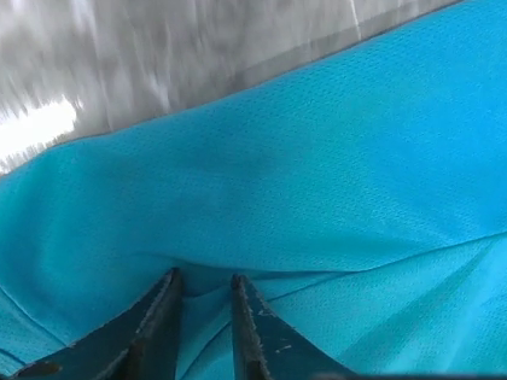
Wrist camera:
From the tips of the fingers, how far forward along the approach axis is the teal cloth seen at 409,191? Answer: About 2.6 centimetres.
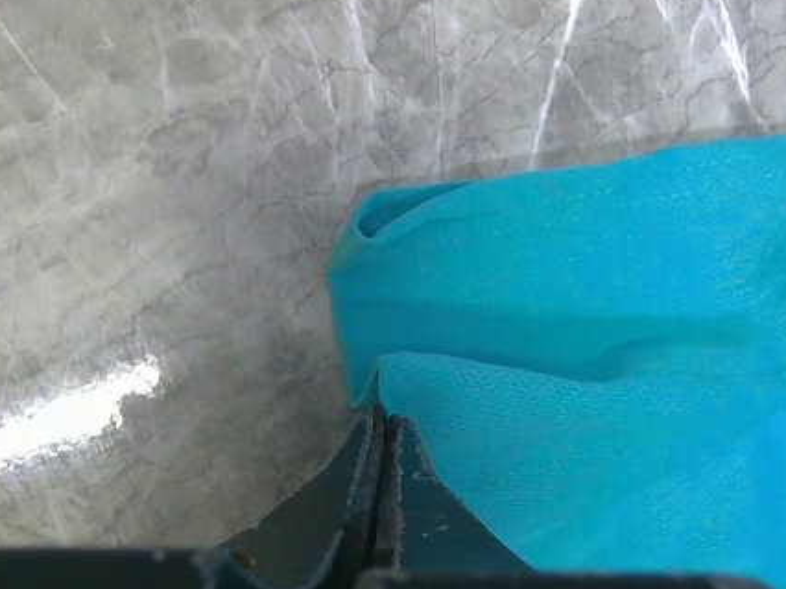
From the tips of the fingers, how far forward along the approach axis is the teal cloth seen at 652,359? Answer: About 4.1 centimetres.
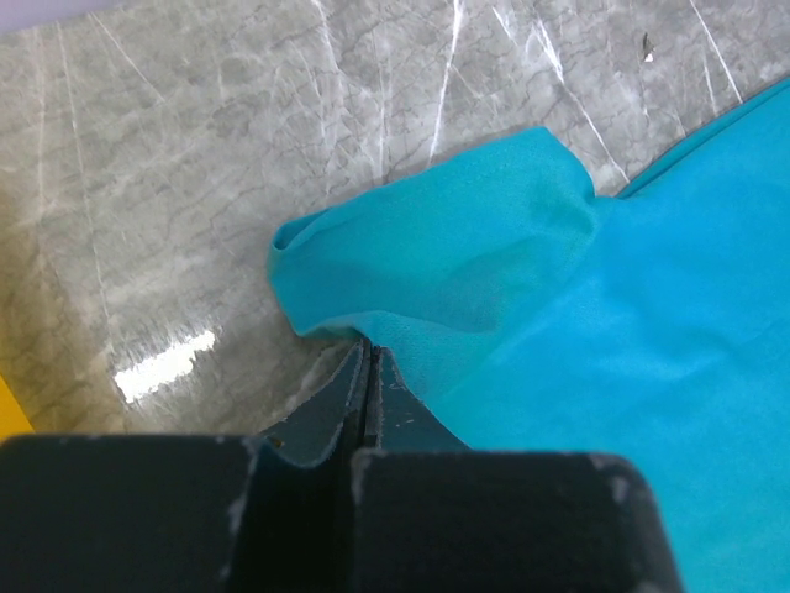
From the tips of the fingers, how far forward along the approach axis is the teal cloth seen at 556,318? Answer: About 5.8 centimetres.
